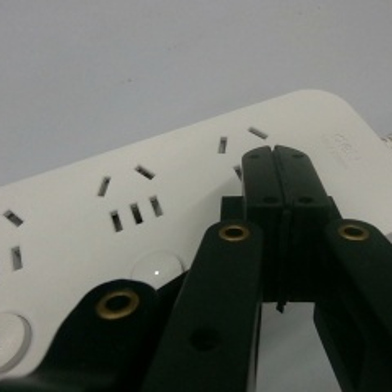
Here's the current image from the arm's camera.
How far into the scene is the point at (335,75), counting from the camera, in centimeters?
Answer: 18.4 cm
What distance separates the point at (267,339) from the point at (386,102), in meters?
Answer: 0.133 m
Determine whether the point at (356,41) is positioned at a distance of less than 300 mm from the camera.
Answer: yes
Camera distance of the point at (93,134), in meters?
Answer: 0.177 m
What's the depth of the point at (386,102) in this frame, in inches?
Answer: 6.7 in
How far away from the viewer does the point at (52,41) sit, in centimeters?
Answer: 22.3 cm
